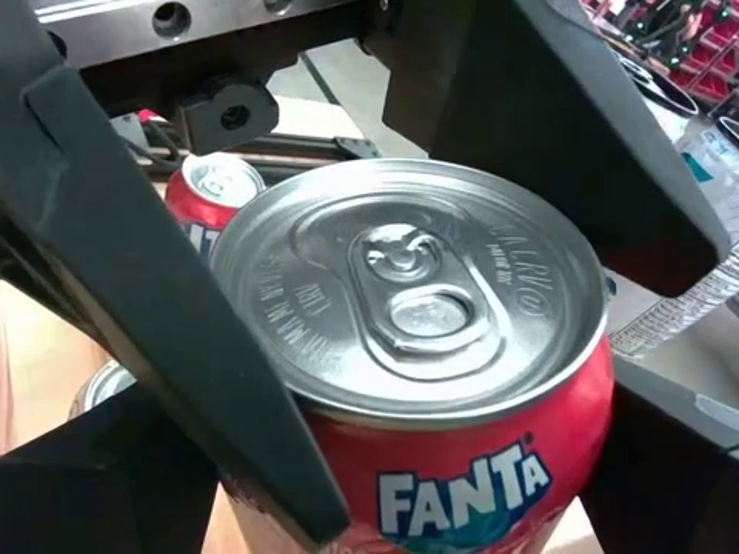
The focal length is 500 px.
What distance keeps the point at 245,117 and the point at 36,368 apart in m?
0.288

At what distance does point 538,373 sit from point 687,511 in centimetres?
2.7

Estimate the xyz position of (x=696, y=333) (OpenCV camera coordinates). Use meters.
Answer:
(1.693, 0.291, 2.625)

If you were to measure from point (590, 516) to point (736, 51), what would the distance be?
532.7 cm

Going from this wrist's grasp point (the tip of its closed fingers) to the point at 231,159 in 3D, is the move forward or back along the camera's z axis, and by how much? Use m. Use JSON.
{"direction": "forward", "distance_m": 0.236}

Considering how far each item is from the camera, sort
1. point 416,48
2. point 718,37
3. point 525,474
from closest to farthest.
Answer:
point 525,474 → point 416,48 → point 718,37

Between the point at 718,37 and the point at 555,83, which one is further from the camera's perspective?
the point at 718,37

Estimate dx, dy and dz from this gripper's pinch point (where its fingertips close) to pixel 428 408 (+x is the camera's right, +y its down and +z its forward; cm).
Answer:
(0.0, -0.1, -4.9)

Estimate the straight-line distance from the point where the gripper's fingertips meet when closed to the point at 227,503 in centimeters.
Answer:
25.4

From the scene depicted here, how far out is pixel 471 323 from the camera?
68 millimetres

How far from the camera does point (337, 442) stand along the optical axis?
6.4 centimetres

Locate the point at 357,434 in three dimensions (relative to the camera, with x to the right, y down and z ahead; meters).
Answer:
(-0.001, 0.020, 0.063)

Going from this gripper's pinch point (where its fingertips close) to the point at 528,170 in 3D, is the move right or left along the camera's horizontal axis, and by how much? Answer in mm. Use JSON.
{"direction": "right", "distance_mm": 20}

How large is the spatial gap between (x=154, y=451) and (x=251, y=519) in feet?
0.065

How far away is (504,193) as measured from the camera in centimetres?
8.8

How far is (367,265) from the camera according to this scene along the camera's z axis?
0.244 ft

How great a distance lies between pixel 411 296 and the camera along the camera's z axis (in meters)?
0.071

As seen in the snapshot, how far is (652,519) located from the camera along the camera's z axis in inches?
2.90

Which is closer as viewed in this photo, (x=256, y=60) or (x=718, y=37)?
(x=256, y=60)

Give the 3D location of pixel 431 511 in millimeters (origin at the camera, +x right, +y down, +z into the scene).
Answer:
(8, 30, 65)

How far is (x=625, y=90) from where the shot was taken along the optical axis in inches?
2.85

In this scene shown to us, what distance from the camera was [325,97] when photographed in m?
2.579

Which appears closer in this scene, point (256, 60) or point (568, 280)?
point (568, 280)

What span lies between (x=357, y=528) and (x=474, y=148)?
67 mm

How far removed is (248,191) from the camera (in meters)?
0.333

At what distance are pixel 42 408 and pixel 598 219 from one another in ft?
1.109

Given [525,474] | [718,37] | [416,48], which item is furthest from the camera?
[718,37]
